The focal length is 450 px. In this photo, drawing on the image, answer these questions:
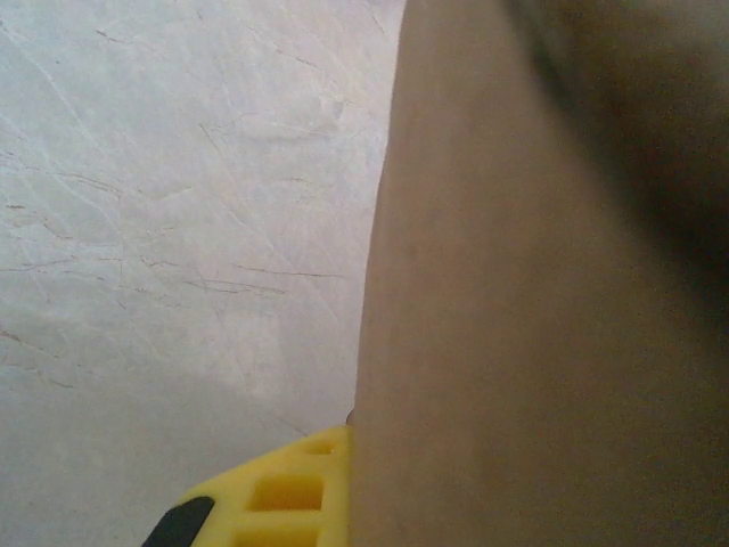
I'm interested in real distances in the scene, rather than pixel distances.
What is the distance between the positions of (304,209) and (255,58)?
0.059 metres

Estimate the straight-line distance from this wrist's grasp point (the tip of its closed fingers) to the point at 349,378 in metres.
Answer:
0.074

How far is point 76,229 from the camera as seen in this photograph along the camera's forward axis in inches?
4.37

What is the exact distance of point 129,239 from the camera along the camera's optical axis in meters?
0.120

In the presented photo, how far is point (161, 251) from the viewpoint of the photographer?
12.5cm

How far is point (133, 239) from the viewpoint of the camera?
12.0cm

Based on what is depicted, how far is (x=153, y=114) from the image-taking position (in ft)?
0.432

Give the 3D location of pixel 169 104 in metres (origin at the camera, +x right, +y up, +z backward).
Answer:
(-0.058, 0.052, -0.136)

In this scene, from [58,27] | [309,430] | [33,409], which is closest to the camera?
[33,409]

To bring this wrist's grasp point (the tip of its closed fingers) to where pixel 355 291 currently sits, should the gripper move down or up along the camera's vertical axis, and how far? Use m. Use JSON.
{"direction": "up", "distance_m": 0.029}

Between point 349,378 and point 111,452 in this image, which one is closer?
point 111,452

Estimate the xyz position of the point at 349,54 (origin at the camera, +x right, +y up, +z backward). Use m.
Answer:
(-0.004, 0.103, -0.208)

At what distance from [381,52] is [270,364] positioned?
0.170 metres

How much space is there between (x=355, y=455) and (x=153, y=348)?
7.2cm

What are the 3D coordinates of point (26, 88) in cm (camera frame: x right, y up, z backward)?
(-8.2, 4.6, -10.9)

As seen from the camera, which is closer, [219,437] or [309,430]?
[219,437]

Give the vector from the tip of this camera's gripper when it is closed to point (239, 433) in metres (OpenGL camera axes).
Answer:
(-0.036, -0.011, -0.038)

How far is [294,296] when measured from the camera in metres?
0.156

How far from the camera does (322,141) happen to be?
0.183 metres

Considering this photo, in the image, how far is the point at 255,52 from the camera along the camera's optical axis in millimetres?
166

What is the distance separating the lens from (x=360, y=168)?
196mm

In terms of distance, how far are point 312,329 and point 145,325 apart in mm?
58

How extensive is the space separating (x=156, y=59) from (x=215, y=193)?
4.4 cm

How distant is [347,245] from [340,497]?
126 millimetres

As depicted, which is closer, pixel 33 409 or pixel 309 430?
pixel 33 409

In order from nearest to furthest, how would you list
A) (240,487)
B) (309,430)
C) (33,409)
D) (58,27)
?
(240,487)
(33,409)
(58,27)
(309,430)

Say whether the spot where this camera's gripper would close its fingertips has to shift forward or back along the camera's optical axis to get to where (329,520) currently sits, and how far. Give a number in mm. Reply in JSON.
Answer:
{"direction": "back", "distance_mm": 36}
